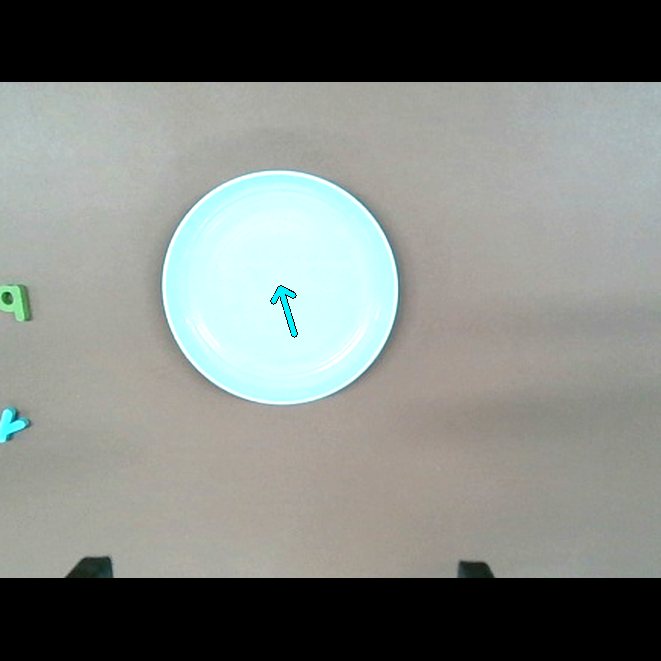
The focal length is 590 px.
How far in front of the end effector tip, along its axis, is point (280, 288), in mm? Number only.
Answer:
363
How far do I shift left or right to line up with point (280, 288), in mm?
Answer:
28 to the left
